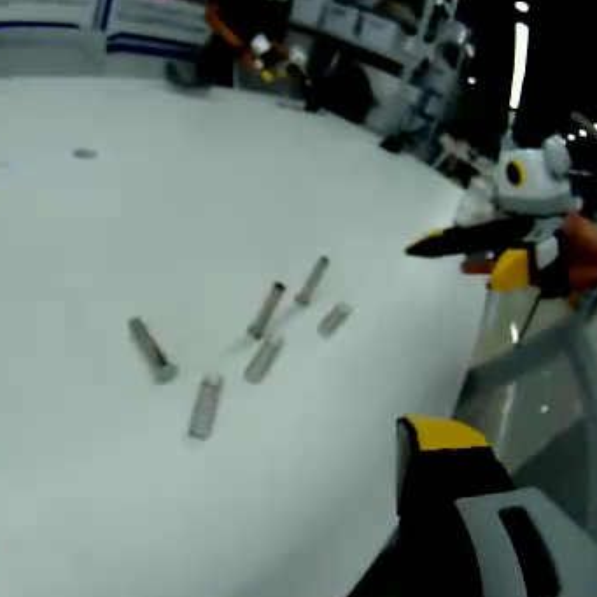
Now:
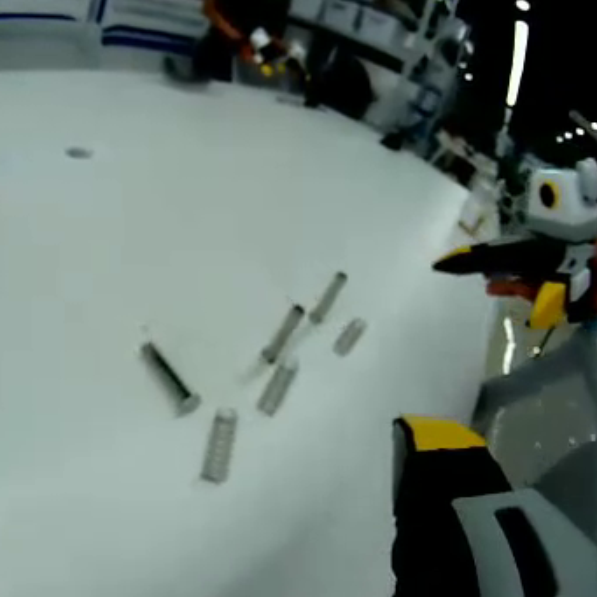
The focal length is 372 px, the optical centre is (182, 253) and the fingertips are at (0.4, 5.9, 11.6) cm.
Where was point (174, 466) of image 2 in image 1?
[164, 440]
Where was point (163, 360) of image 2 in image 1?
[147, 332]
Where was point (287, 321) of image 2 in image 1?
[270, 298]
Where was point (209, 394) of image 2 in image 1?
[197, 363]
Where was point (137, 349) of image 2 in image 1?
[126, 327]
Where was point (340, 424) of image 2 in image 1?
[323, 396]
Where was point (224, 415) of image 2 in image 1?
[211, 381]
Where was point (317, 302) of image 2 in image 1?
[302, 284]
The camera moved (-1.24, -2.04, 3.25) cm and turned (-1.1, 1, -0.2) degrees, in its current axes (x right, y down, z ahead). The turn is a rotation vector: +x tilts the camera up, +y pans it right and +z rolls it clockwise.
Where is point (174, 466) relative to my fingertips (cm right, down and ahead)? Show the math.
Same point in image 1: (164, 440)
Lens distortion: too large to triangulate
Estimated depth ~ 20.6 cm
Right of the camera ~ -0.5 cm
Down from the camera ~ 13.3 cm
Offset = (right, down, depth) - fingertips = (-0.5, 13.3, 20.6) - (0.4, 5.9, 11.6) = (-0.9, 7.4, 9.0) cm
Would closing now pinch that exact spot? no
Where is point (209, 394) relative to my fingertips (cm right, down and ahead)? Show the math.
Same point in image 1: (197, 363)
Lens distortion: too large to triangulate
Estimated depth ~ 25.7 cm
Right of the camera ~ 2.0 cm
Down from the camera ~ 10.3 cm
Offset = (right, down, depth) - fingertips = (2.0, 10.3, 25.7) - (0.4, 5.9, 11.6) = (1.6, 4.4, 14.1) cm
Would closing now pinch that exact spot? no
